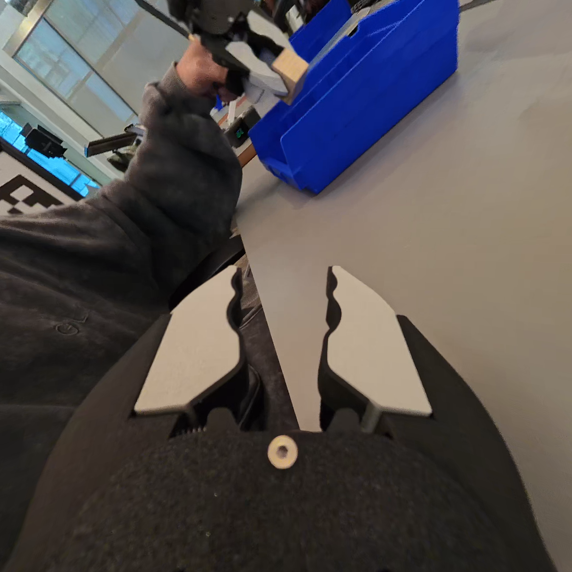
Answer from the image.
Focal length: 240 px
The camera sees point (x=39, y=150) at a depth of 277.8 cm.
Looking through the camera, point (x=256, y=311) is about 41.8 cm away.
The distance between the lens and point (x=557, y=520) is 10.5 cm.
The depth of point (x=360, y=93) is 31.7 cm.
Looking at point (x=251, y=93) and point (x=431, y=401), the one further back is point (x=251, y=93).
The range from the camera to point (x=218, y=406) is 6.8 cm.
